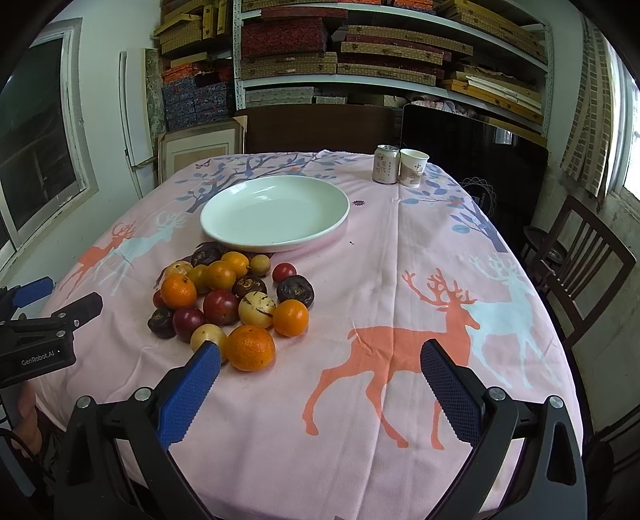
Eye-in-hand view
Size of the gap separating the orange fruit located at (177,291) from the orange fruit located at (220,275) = 1.7 cm
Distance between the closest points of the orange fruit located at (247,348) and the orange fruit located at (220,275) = 7.4 cm
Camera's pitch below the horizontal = 38°
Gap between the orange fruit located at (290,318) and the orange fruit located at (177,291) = 9.6 cm
